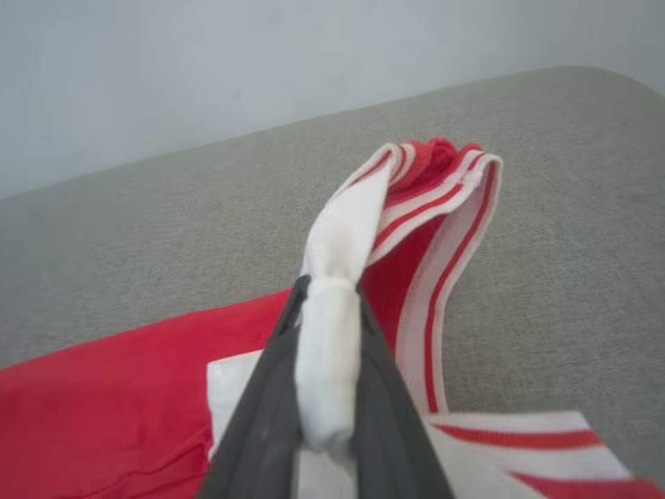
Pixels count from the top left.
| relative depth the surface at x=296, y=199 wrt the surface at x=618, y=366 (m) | 0.100 |
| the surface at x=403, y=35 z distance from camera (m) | 0.401 |
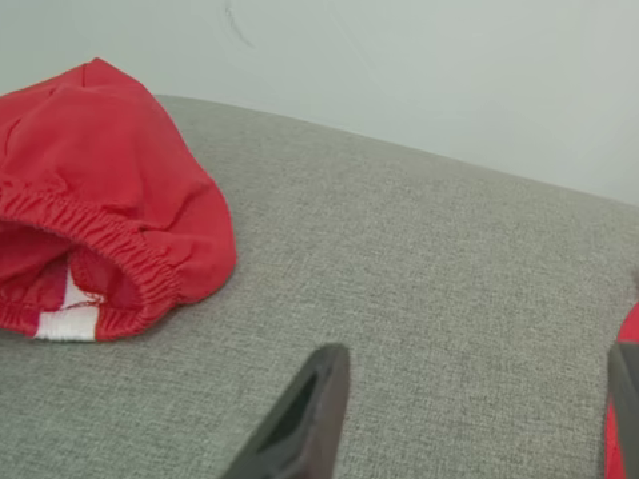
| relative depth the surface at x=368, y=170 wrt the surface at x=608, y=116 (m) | -0.163 |
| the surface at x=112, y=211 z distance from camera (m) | 0.252 |
